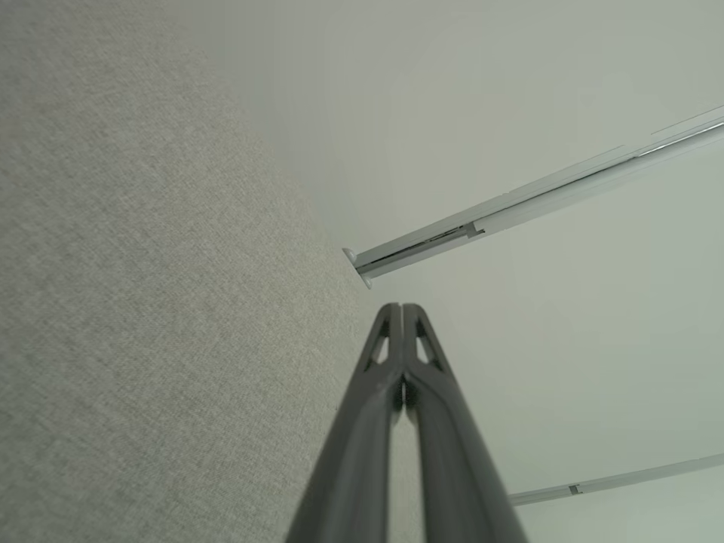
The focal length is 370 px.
From the viewpoint of this photo, pixel x=566, y=334 is 32 inches away.
Between pixel x=595, y=498 and pixel x=104, y=195, the one that comes first in depth is pixel x=104, y=195.
The photo places pixel x=170, y=275 at a depth of 8 inches.
Pixel x=259, y=437 is at a depth of 8 inches.
The camera sees pixel x=3, y=96 at a depth of 6 inches.
